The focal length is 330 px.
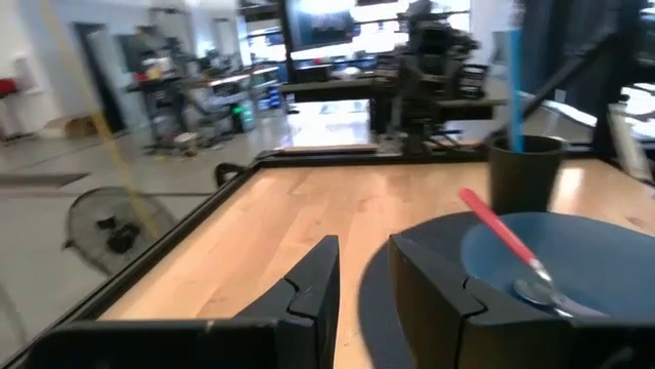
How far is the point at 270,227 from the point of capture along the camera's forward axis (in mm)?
540

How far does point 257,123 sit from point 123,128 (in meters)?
2.117

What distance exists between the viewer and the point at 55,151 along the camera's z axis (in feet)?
15.864

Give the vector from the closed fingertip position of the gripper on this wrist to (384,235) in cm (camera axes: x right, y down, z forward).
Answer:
(6.8, 4.9, 37.1)

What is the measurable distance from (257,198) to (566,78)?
634mm

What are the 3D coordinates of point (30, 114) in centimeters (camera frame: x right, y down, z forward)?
(-433.5, -106.3, 473.8)

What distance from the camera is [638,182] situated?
55.2 centimetres

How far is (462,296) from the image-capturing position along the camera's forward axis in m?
0.065

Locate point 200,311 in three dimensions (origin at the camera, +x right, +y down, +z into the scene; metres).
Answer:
(-0.147, 0.139, 0.373)

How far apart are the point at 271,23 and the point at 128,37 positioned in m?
2.012

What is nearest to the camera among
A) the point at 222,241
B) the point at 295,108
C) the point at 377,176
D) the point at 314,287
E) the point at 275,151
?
the point at 314,287

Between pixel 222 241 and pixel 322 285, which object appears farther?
pixel 222 241

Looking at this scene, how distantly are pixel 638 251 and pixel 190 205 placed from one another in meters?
2.924

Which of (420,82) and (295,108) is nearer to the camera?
(420,82)

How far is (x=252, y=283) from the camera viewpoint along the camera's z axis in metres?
0.408

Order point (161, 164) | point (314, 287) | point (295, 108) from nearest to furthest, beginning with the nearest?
1. point (314, 287)
2. point (295, 108)
3. point (161, 164)

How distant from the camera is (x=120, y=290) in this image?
414mm

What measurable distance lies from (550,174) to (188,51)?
5393mm

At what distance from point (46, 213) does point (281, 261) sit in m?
3.676

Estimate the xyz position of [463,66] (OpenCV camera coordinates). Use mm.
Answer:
(219, -200, 543)

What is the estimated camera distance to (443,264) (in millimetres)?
82

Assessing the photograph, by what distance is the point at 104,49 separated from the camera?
4824mm

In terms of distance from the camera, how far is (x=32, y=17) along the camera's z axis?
4.432 m

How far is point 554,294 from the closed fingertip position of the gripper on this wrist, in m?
0.283

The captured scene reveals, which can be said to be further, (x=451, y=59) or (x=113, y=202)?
(x=113, y=202)

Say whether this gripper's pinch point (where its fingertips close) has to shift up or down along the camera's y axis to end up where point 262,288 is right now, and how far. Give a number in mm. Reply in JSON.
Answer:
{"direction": "down", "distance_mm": 102}

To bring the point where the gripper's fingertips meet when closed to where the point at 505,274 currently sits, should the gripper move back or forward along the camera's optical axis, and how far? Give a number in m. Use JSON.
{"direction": "forward", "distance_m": 0.219}
